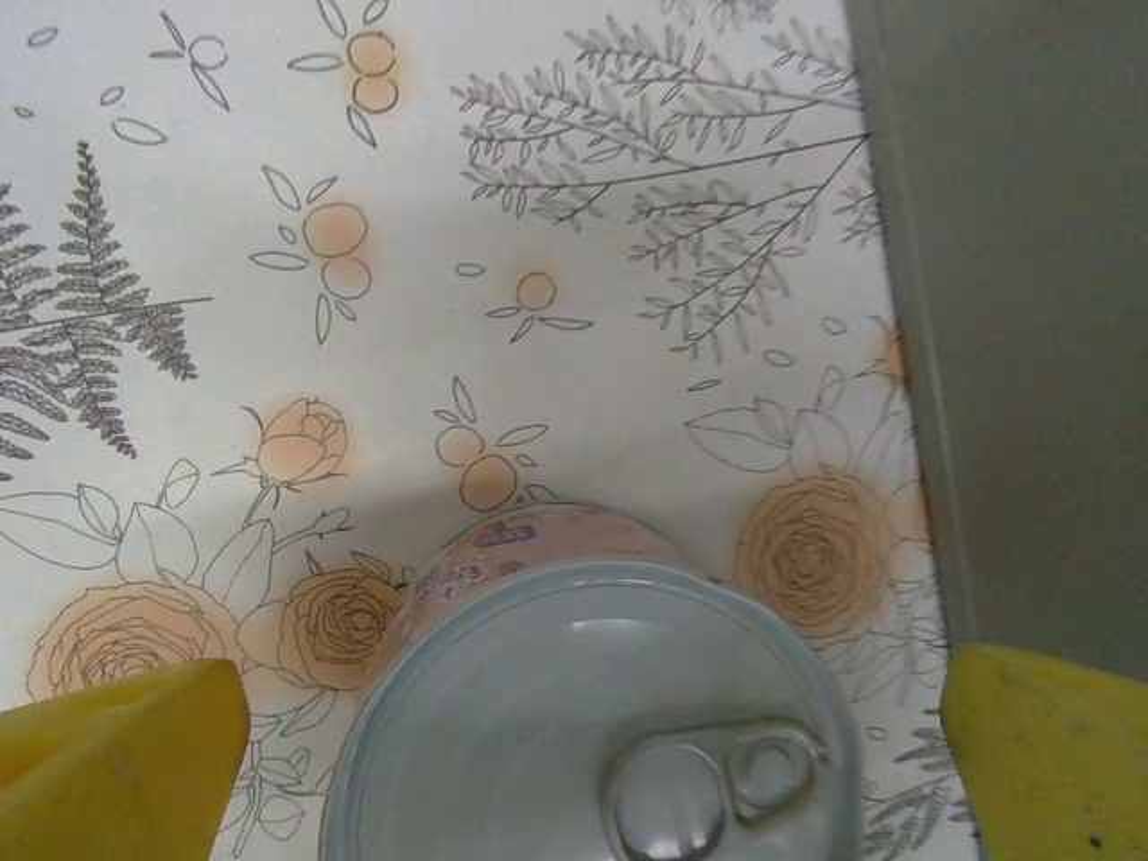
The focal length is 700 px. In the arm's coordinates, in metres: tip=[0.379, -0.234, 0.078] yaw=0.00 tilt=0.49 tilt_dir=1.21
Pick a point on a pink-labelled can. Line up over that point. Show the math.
Pink-labelled can: at (592, 727)
Where the gripper would land: (593, 687)
Offset right in the picture ≈ 0.000 m
Offset up in the picture ≈ -0.005 m
Picture right, in the arm's axes = (cos(yaw), sin(yaw)) = (cos(0.00), sin(0.00)) = (1.000, 0.000)
Picture up, in the arm's axes = (-sin(yaw), cos(yaw)) = (0.000, 1.000)
Move = offset right * picture right + offset up * picture up = 0.000 * (1.000, 0.000) + (-0.005) * (0.000, 1.000) = (0.000, -0.005) m
Goal = tip + move = (0.379, -0.234) + (0.000, -0.005) = (0.379, -0.239) m
Distance to move = sqrt(0.000^2 + (-0.005)^2) = 0.005 m
Lined up to begin with (within 0.02 m)? 0.005 < 0.02, so yes
